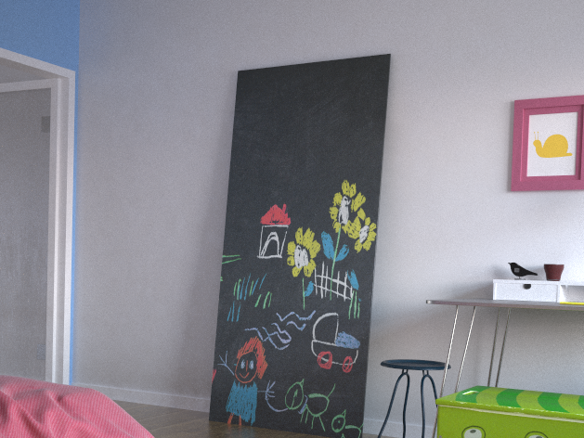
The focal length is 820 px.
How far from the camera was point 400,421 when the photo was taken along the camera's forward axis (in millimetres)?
4241

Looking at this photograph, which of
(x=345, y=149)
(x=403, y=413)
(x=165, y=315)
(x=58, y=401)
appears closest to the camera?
(x=58, y=401)

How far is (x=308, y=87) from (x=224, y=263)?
1.08m

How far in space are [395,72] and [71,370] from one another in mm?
2866

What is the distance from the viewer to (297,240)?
449cm

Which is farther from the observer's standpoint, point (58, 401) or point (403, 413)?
point (403, 413)

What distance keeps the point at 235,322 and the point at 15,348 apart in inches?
72.2

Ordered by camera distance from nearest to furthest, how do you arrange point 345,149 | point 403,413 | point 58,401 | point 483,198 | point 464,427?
point 58,401 → point 464,427 → point 403,413 → point 483,198 → point 345,149

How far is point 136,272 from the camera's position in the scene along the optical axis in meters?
5.21

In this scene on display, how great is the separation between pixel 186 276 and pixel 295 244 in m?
0.87

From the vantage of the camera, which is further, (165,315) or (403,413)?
(165,315)

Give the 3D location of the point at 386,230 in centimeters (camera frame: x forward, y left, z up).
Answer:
(437, -50, -6)

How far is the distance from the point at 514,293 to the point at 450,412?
3.72ft

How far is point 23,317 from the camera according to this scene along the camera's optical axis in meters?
5.51

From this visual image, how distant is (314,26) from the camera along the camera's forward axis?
468 cm

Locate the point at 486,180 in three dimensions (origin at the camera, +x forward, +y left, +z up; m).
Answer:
(4.11, -0.97, 0.19)

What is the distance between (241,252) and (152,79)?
1339 mm

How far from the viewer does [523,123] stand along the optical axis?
4.03 metres

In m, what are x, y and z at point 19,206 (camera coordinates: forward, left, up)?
(5.59, 1.83, 0.08)

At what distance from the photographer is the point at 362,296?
4.24 metres

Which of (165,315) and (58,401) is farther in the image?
(165,315)

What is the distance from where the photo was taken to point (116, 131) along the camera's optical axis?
5368 millimetres

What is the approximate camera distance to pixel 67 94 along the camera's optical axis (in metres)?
5.48
